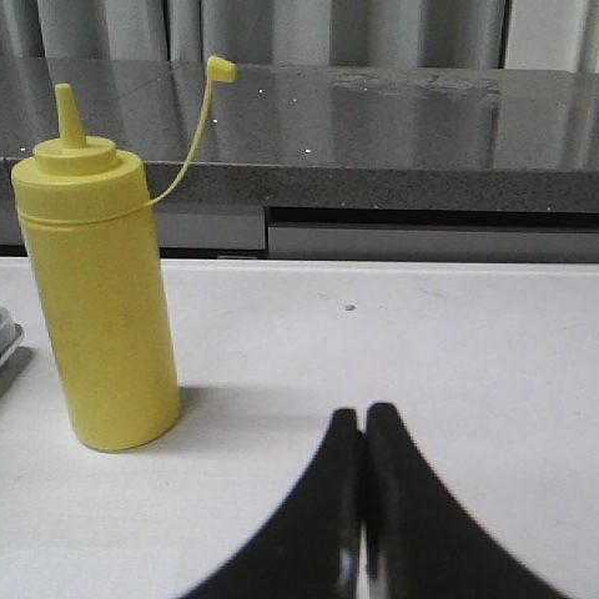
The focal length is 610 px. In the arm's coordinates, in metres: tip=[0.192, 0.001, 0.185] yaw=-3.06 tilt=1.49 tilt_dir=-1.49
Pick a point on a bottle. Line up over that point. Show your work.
Bottle: at (82, 199)
Going straight down, the gripper lands: below the picture
Error right in the picture ≈ -0.135 m
Error up in the picture ≈ 0.188 m
Picture right, in the arm's axes = (cos(yaw), sin(yaw)) = (cos(-3.06), sin(-3.06)) = (-0.997, -0.082)
Picture up, in the arm's axes = (-sin(yaw), cos(yaw)) = (0.082, -0.997)
Move = error right * picture right + error up * picture up = -0.135 * (-0.997, -0.082) + 0.188 * (0.082, -0.997) = (0.150, -0.176) m
New position = tip + move = (0.192, 0.001) + (0.150, -0.176) = (0.342, -0.175) m
Distance to move = sqrt(0.150^2 + (-0.176)^2) = 0.231 m
Lined up to begin with (within 0.02 m)? 0.231 >= 0.02, so no
